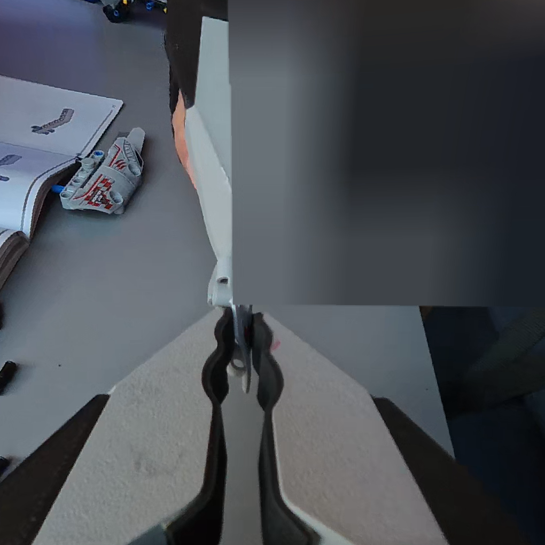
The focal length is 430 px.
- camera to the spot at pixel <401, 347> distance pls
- 0.243 m.
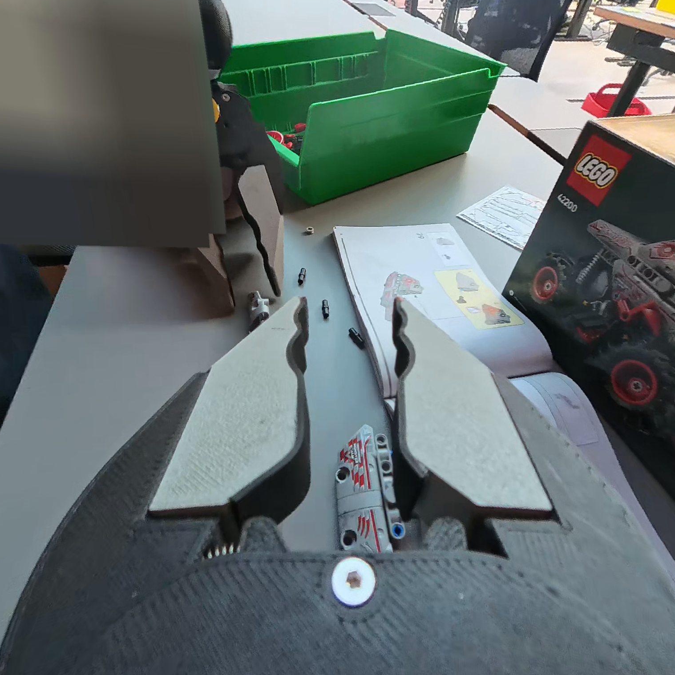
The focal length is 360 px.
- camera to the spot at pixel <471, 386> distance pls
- 0.089 m.
